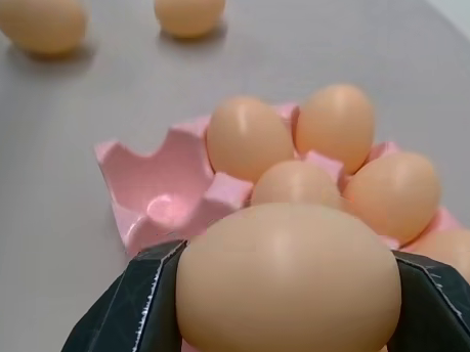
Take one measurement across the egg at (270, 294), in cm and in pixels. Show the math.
Actual size ≈ 4.5 cm
Edges: (176, 294), (399, 294)
Size in pixels = 399 - 176 = 223 px
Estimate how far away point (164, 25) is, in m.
0.258
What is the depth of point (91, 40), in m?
0.261
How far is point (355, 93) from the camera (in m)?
0.199
